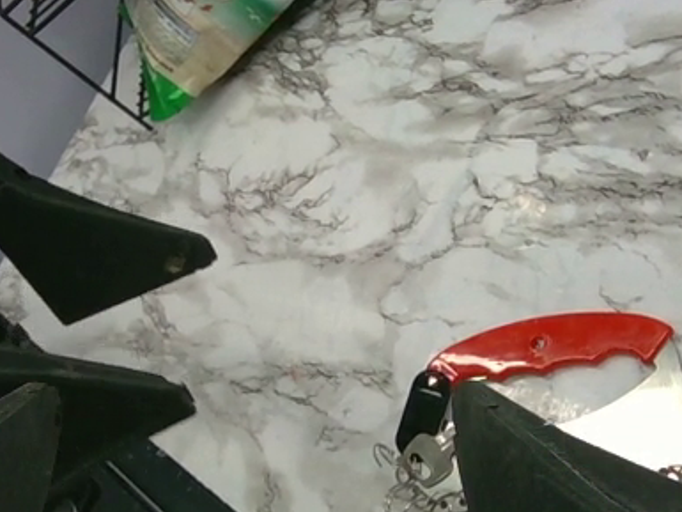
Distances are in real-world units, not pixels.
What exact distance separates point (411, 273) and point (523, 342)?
0.088 metres

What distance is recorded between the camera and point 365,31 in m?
0.549

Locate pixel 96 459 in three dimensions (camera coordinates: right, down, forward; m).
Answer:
(-0.074, 0.061, 0.201)

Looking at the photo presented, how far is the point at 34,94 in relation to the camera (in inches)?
30.01

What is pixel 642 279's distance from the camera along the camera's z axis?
0.343 meters

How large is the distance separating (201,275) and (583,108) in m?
0.290

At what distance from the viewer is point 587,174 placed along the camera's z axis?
38.6 cm

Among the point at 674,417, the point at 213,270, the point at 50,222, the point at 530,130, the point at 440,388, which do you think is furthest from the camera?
the point at 213,270

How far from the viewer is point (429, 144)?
0.460 m

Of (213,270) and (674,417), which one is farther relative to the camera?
(213,270)

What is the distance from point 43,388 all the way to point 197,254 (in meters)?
0.141

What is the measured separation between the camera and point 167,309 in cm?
54.0

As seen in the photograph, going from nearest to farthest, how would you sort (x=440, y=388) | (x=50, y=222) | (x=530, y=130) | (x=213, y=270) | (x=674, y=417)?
1. (x=50, y=222)
2. (x=674, y=417)
3. (x=440, y=388)
4. (x=530, y=130)
5. (x=213, y=270)

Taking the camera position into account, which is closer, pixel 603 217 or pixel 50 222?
pixel 50 222

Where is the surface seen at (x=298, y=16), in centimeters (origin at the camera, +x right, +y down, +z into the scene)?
(-3.8, -20.4, 61.1)

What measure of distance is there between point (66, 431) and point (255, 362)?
269 mm

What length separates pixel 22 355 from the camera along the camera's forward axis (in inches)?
7.36

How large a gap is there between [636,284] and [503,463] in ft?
0.837

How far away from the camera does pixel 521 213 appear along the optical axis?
1.305 feet

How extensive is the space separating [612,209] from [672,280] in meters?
0.051

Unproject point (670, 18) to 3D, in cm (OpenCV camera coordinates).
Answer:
(17.7, -12.8, 40.1)

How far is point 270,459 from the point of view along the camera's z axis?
417mm

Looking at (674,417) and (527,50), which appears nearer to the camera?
(674,417)
